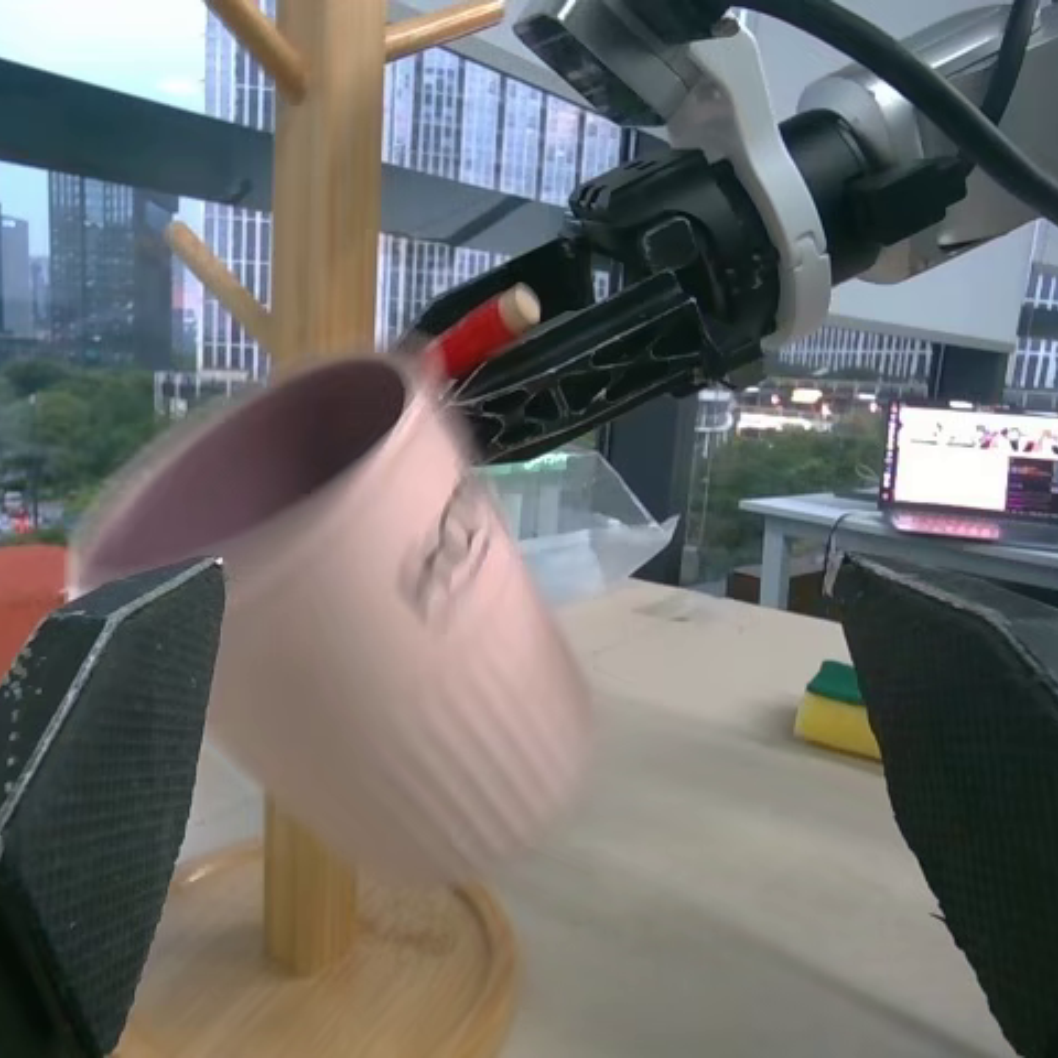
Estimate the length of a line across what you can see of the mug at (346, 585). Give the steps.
Actual size ≈ 12.6 cm
Endpoints: (188, 424), (564, 805)
Size in the image = √((564 - 188)² + (805 - 424)²) = 535 px
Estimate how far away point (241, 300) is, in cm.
22.1
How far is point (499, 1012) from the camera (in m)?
0.249
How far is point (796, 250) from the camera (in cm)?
21.9
